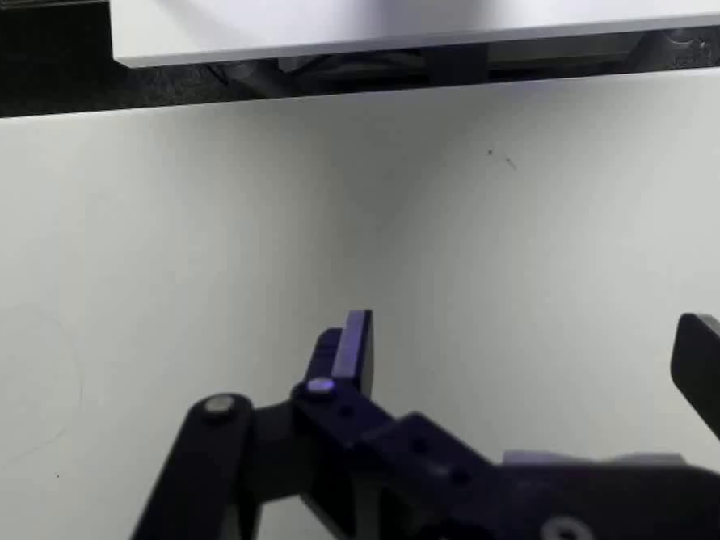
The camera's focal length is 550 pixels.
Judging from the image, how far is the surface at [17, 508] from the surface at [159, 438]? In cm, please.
11.4
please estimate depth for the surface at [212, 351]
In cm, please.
35.4
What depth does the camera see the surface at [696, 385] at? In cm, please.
13.6
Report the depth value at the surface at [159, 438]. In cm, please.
36.6
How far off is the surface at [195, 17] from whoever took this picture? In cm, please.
34.5
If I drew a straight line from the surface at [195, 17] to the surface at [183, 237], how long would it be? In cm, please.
13.4
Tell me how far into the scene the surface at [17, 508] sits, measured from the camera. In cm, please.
39.1
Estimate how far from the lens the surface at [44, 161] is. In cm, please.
37.1
